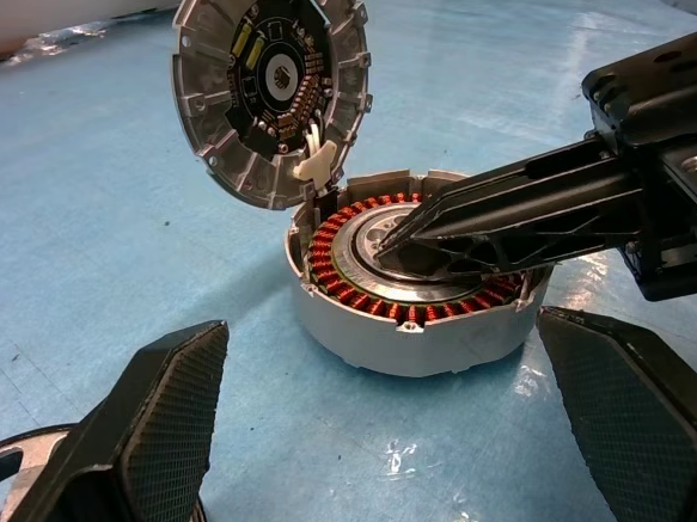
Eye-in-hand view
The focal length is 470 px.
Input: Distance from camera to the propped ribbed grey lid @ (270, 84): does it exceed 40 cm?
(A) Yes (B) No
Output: (B)
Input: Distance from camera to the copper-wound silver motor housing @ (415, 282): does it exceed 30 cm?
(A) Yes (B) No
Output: (B)
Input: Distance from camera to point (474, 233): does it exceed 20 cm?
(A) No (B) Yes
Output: (A)
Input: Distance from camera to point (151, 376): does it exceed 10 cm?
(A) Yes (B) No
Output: (B)
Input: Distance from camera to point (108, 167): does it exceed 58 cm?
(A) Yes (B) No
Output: (B)
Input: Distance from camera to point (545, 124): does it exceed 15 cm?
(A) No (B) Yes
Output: (B)
